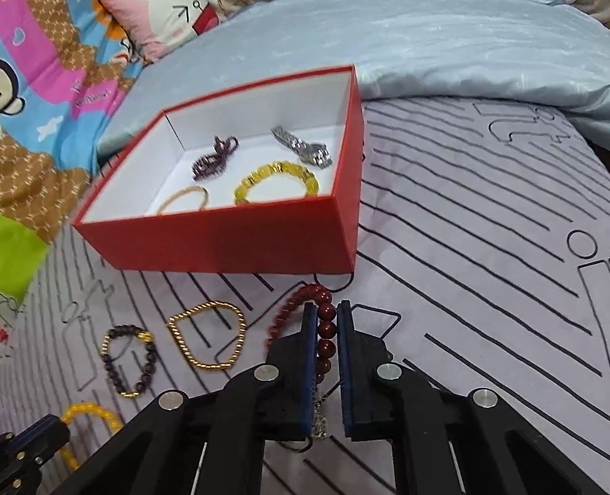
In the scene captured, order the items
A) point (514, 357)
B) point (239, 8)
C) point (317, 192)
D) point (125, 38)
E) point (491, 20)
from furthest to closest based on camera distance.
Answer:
point (239, 8) → point (125, 38) → point (491, 20) → point (317, 192) → point (514, 357)

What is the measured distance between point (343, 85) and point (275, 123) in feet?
0.279

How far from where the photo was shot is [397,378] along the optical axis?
69 millimetres

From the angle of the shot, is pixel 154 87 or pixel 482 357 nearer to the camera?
pixel 482 357

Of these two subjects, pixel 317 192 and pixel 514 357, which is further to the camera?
pixel 317 192

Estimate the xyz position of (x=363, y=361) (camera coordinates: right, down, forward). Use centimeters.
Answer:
(1.5, 3.1, 7.8)

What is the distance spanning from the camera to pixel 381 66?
0.293 m

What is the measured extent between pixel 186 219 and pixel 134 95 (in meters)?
0.547

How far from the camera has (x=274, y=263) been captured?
196 millimetres

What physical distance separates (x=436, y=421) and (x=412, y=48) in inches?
16.30

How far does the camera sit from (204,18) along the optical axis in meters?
0.786

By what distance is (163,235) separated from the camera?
190 millimetres

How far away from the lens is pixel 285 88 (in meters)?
0.277

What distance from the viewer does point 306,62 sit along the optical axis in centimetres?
35.7

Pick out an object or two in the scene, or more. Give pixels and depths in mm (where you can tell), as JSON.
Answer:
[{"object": "purple bead strand", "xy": [215, 157]}, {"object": "silver watch", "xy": [304, 147], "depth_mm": 278}, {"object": "pale blue quilt", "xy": [476, 52], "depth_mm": 293}, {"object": "thin pale bangle", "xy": [187, 201]}, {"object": "dark red bead bracelet", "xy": [325, 325]}, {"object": "chunky yellow bracelet", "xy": [277, 186]}]

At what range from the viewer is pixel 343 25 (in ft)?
1.491

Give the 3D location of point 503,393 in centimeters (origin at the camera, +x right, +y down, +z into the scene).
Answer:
(9.9, 7.6, 12.0)

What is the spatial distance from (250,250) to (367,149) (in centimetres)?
14.7
